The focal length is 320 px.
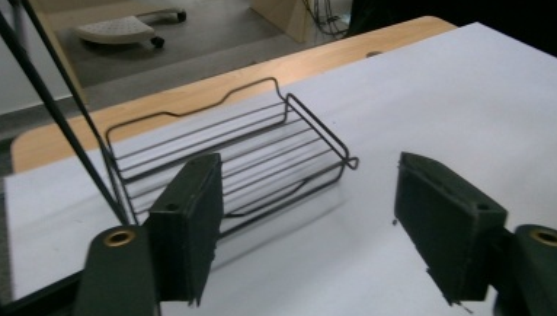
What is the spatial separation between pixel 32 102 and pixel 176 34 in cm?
86.6

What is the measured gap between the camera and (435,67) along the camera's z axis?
507 mm

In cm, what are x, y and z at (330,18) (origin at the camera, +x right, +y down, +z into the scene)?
(30.5, -81.4, 183.6)

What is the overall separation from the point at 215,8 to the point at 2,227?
171.4 centimetres

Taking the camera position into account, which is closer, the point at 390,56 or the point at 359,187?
the point at 359,187

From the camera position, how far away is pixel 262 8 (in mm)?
2000

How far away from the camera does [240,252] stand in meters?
0.28

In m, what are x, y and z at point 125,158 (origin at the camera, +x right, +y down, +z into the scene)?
(-0.166, 0.000, 0.341)

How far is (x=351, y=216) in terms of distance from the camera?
306mm

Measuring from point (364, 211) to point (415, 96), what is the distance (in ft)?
0.74

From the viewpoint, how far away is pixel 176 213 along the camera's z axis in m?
0.07

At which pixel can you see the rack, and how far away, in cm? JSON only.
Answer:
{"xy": [237, 158], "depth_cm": 35.0}

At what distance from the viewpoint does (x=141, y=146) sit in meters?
0.35

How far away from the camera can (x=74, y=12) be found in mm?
1126

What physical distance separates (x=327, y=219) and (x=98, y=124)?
316mm

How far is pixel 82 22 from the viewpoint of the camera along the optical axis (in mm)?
1159

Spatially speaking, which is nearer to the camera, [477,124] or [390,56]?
[477,124]

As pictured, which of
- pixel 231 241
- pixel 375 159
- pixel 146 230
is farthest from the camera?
pixel 375 159
